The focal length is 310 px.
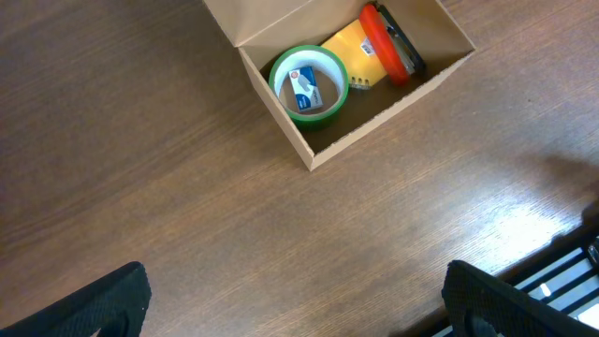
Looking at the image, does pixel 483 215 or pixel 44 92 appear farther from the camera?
pixel 44 92

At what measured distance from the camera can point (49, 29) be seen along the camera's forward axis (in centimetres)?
41.1

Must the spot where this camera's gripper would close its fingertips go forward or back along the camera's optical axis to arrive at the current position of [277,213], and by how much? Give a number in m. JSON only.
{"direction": "forward", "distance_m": 0.279}

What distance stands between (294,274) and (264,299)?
4.6 centimetres

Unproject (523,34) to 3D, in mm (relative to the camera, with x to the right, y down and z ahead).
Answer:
(293, -177, 395)

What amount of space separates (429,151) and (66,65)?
49.0 centimetres

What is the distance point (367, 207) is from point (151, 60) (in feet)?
1.120

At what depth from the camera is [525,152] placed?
0.376m

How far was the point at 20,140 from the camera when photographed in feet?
1.287

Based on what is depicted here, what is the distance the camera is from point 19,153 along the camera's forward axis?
39.0cm

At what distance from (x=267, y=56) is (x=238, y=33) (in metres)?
0.054

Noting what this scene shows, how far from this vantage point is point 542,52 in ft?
1.283

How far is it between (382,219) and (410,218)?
34 mm

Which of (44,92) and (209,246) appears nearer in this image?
(209,246)

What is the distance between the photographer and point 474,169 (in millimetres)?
375

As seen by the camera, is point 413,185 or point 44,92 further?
point 44,92

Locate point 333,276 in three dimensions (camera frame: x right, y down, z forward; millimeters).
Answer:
(40, 129, 364)

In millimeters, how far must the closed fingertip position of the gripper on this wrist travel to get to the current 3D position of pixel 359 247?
288

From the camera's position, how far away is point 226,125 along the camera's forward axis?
0.389 m

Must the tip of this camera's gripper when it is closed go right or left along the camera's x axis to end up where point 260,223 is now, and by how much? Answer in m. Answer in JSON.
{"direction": "left", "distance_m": 0.048}

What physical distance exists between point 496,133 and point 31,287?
1.995ft

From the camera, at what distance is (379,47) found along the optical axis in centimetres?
36.6

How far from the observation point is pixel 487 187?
372 millimetres

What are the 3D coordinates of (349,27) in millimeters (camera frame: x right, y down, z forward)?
(62, -177, 379)

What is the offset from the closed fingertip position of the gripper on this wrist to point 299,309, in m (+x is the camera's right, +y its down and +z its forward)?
(-0.001, 0.133, 0.265)
